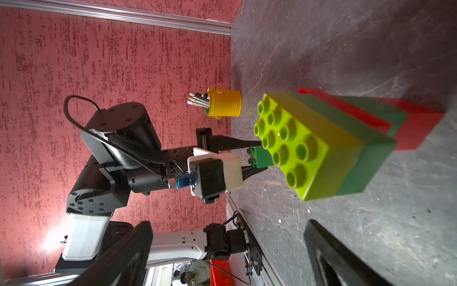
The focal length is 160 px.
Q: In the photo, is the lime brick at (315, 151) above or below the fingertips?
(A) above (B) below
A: (A)
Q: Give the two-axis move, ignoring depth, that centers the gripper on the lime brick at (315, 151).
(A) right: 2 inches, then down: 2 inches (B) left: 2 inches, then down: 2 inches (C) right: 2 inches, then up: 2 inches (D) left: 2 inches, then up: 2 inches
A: (C)
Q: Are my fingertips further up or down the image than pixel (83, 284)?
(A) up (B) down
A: (A)
